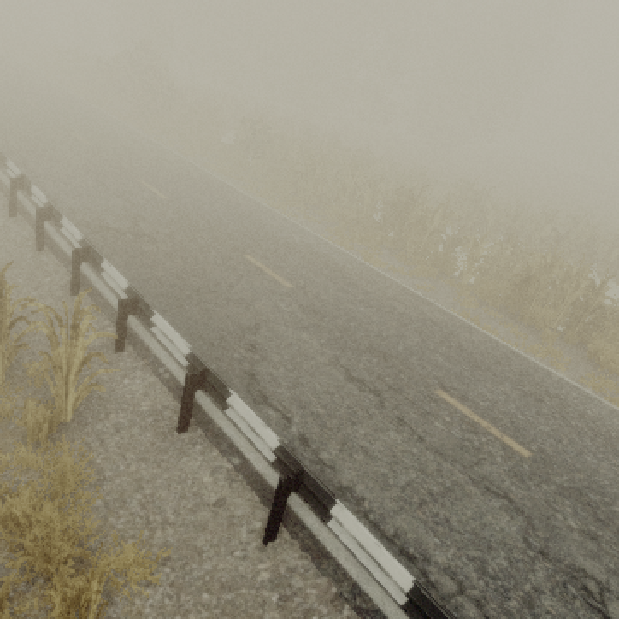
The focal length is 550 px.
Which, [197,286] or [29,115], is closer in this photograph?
[197,286]

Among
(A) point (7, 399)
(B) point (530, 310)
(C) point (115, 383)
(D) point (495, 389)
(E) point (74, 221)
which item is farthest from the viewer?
(B) point (530, 310)

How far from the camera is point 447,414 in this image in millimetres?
8375

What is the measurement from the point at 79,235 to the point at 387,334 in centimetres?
595

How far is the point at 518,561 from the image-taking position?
5.95 meters

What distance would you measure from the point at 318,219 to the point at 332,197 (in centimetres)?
302

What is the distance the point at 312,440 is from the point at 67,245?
23.2 feet

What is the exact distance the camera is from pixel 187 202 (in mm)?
15653

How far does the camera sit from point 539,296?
14.4 meters

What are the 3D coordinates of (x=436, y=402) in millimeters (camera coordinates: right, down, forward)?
(2044, 1495, 8631)

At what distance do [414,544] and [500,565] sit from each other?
96 cm

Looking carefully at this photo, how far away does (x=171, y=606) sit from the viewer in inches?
193

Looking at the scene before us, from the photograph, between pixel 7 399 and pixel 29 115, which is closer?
pixel 7 399

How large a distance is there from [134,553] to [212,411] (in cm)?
234

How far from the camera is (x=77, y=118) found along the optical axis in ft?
75.9

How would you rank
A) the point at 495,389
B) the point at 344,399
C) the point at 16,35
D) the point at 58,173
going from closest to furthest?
the point at 344,399 → the point at 495,389 → the point at 58,173 → the point at 16,35

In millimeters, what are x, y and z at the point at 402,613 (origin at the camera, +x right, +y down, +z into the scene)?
(896, 2898, 5147)

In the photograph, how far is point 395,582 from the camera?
15.3 feet

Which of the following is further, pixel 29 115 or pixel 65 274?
pixel 29 115

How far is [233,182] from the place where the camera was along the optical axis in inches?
812

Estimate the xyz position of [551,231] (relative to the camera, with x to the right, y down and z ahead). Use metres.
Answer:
(9.53, -3.03, 21.18)
